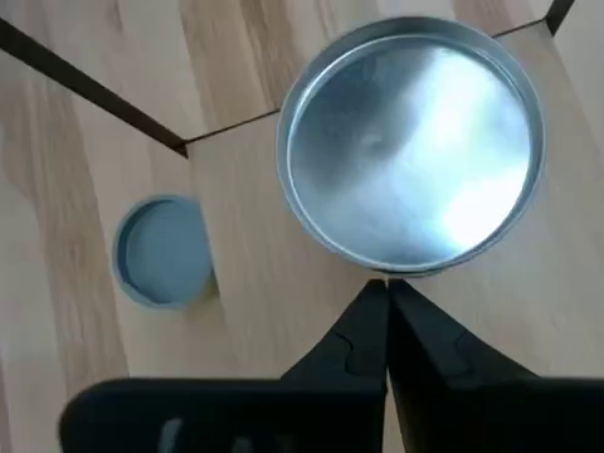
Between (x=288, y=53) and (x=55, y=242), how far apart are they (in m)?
0.207

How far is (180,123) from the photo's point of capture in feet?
0.951

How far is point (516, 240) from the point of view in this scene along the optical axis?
18.2 centimetres

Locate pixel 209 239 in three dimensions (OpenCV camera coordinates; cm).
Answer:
(-4.8, 0.7, 22.3)

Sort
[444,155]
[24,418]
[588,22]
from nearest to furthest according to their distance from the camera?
[444,155], [588,22], [24,418]

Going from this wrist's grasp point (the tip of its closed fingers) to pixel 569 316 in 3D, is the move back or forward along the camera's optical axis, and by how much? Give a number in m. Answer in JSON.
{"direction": "forward", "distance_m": 0.065}

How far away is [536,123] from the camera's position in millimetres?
103

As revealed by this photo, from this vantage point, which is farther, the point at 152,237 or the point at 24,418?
the point at 24,418

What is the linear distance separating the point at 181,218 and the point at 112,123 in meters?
0.108

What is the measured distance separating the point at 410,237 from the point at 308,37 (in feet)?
0.697

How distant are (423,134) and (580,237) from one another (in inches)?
4.66

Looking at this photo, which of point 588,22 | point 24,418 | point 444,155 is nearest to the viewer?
point 444,155

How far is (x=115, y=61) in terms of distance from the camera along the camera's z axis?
1.022 ft

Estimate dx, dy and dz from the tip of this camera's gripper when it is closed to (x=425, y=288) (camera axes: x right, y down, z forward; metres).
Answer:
(0.037, 0.010, 0.083)

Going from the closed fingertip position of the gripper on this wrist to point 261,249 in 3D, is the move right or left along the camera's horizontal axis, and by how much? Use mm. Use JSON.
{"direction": "left", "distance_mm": 43}

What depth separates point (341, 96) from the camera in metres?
0.117

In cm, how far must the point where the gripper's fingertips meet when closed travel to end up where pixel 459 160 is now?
4.3

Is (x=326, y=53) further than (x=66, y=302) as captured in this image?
No

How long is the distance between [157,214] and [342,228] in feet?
0.565

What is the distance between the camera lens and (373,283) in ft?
0.323

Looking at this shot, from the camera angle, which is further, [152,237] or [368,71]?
[152,237]

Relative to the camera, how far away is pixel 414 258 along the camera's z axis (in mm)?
106

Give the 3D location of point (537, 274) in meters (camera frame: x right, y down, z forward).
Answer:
(0.109, 0.022, 0.178)

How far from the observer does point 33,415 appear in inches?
11.28

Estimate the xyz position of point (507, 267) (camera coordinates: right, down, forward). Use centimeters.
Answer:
(9.7, 1.9, 18.2)

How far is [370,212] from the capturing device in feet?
0.368

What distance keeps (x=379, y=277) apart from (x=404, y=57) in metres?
0.111
